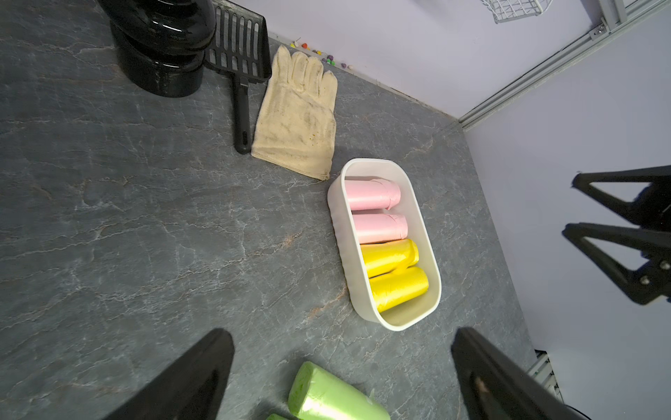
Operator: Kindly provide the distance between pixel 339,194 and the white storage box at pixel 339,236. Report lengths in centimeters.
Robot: I get 6.4 cm.
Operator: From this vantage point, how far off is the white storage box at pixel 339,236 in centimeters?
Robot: I'd estimate 37.0 cm.
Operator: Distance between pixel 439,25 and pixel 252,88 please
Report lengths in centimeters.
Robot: 43.5 cm or so.
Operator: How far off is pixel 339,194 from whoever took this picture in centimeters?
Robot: Roughly 35.2 cm.
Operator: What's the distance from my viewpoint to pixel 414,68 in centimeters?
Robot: Its depth is about 61.3 cm.
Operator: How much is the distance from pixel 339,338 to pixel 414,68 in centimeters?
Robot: Around 61.5 cm.
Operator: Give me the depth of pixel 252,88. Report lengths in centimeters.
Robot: Pixel 252,88 sits about 38.0 cm away.
